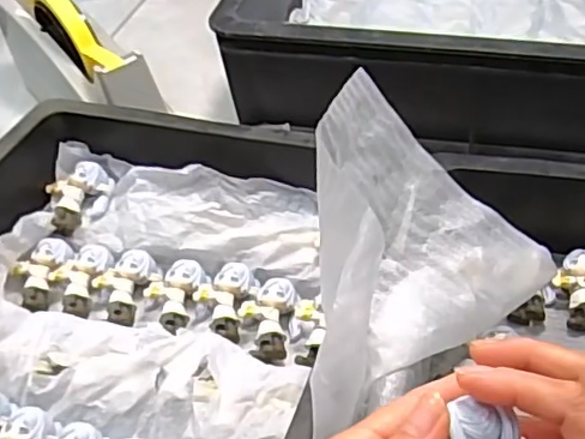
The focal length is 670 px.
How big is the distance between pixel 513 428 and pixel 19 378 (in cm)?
33.6

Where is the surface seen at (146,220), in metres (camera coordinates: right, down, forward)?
(-0.104, 0.002, 0.528)

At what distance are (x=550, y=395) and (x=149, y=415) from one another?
0.28m

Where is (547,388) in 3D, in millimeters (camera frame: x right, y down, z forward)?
(91, 60, 222)

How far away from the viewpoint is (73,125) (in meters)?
0.56

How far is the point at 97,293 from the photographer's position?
0.52 m

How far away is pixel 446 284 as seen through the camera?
38.2cm

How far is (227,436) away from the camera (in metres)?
0.40

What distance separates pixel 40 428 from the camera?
1.399 feet

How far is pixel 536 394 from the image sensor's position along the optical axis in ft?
0.73

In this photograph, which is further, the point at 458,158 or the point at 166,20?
the point at 166,20

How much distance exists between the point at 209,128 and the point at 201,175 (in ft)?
0.13

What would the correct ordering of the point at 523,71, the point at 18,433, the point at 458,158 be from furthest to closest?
the point at 523,71 > the point at 458,158 > the point at 18,433

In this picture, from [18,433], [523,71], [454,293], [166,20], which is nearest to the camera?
[454,293]

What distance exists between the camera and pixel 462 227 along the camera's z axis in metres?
0.40

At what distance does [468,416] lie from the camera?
23.8 centimetres

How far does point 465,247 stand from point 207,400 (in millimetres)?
186

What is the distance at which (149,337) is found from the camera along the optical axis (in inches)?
18.00

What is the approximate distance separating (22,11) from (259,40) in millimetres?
259

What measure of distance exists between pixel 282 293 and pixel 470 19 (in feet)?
1.26

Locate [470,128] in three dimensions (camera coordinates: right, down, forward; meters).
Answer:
(0.157, -0.079, 0.572)

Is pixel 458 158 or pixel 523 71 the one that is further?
pixel 523 71

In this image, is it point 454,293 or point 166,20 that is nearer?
point 454,293
